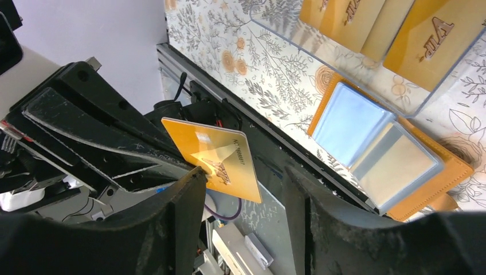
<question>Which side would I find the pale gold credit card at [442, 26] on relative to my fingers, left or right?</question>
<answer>right</answer>
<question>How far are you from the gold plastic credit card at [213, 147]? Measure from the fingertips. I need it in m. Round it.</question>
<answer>0.02 metres</answer>
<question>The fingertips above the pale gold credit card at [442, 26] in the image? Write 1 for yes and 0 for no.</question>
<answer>0</answer>
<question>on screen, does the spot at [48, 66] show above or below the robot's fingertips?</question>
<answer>above</answer>
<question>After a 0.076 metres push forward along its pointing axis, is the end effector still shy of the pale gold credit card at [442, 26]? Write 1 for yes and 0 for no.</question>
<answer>1</answer>
